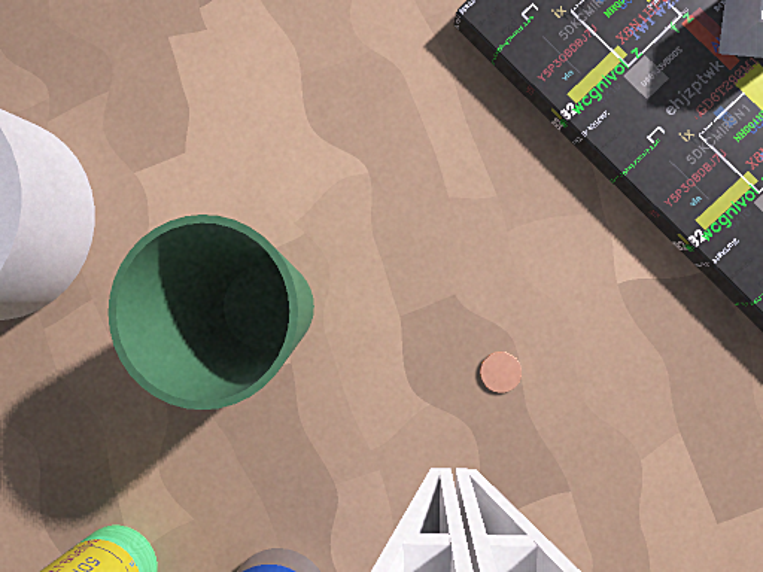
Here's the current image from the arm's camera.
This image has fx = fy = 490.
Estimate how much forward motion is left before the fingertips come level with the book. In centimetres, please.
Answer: Approx. 14.9 cm
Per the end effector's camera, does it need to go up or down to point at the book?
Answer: Up
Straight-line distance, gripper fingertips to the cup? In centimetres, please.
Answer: Approx. 16.7 cm
